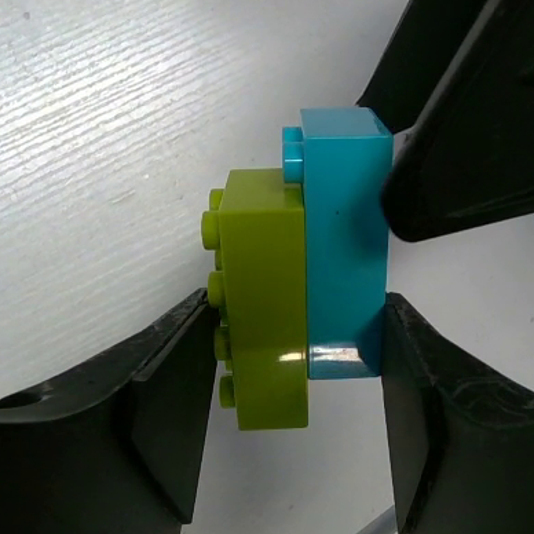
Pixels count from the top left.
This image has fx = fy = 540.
- If an outpainting tool extended the scene outward past the lime green lego located at (253, 220), away from the cyan lego located at (339, 154), which border would grow, left or right?
= left
- To crop this photo so the lime green lego located at (253, 220) stays in but the cyan lego located at (339, 154) is cut off, which side should I trim from, left or right?
= right
